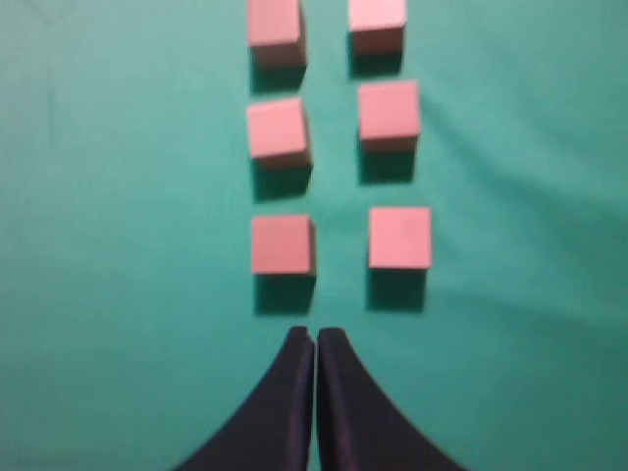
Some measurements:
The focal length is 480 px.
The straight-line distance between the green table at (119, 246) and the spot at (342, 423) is 24 centimetres.
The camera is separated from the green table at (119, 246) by 29 centimetres.
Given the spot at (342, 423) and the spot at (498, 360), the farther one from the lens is the spot at (498, 360).
